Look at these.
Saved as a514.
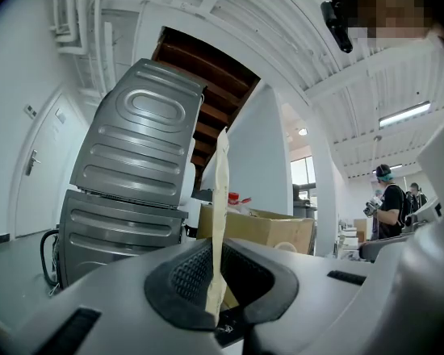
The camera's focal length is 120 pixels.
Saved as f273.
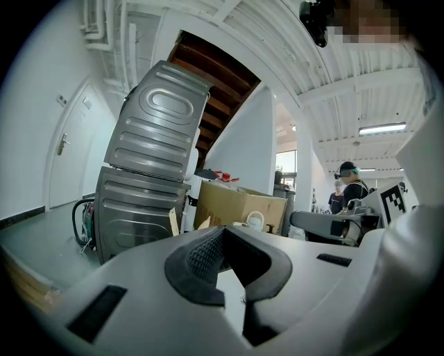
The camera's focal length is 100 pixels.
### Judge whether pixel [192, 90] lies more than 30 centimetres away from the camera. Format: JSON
{"value": true}

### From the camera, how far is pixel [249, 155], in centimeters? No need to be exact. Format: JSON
{"value_cm": 137}

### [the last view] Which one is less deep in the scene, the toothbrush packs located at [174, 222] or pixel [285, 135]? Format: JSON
{"value": "toothbrush packs located at [174, 222]"}

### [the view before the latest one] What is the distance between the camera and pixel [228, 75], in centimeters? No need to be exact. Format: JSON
{"value_cm": 127}

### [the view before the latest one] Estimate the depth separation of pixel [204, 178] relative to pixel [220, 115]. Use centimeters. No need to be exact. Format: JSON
{"value_cm": 84}

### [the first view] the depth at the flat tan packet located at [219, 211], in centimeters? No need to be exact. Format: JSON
{"value_cm": 10}

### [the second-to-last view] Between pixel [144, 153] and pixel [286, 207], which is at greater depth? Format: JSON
{"value": "pixel [286, 207]"}

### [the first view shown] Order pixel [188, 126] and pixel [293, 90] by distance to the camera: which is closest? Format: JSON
{"value": "pixel [188, 126]"}

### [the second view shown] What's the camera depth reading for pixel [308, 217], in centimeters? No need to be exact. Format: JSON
{"value_cm": 12}

